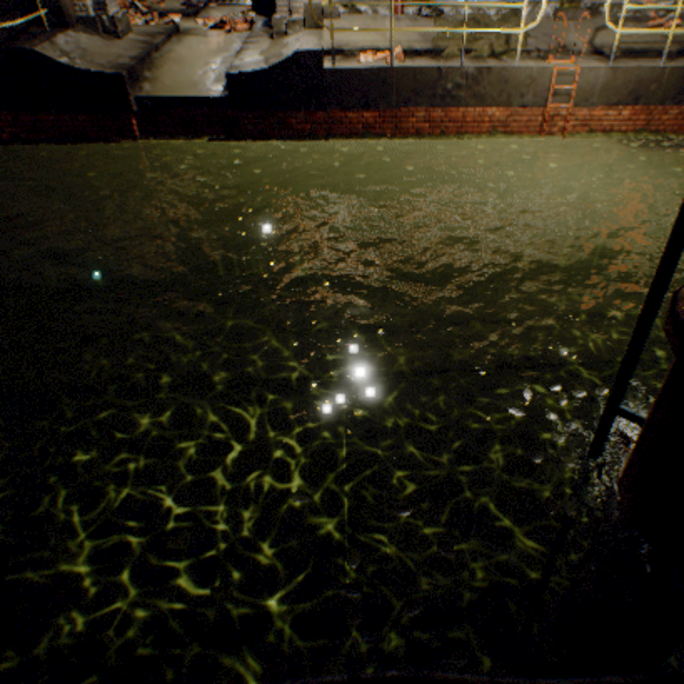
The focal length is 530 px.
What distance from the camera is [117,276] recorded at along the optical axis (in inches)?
478

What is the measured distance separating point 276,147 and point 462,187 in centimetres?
376

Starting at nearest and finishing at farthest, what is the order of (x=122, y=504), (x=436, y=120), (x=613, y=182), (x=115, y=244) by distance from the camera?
1. (x=122, y=504)
2. (x=436, y=120)
3. (x=613, y=182)
4. (x=115, y=244)

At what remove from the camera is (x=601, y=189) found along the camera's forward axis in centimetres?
1078

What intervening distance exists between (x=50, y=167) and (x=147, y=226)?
184 cm

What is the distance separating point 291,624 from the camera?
23.7 ft

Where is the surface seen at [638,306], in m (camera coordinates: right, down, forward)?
(6.83, -0.83, 11.54)

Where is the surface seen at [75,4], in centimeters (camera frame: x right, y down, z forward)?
(-491, -635, 1088)

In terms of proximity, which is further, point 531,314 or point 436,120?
point 531,314

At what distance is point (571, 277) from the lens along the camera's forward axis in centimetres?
1194

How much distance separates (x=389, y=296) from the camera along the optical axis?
12.0 m

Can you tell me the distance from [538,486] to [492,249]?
543cm

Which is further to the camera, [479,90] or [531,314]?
[531,314]

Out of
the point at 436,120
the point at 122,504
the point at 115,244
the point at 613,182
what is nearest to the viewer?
the point at 122,504

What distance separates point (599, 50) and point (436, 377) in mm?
7089

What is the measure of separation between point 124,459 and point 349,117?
7.35 metres

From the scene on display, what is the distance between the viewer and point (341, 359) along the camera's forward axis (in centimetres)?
1114

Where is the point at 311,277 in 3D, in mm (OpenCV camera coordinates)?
(-617, -1432, 12126)

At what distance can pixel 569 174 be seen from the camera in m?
10.6

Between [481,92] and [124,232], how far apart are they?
7.53 meters

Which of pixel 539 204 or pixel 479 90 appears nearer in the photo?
pixel 479 90

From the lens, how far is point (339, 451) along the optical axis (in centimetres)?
945

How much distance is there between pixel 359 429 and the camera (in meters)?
9.81
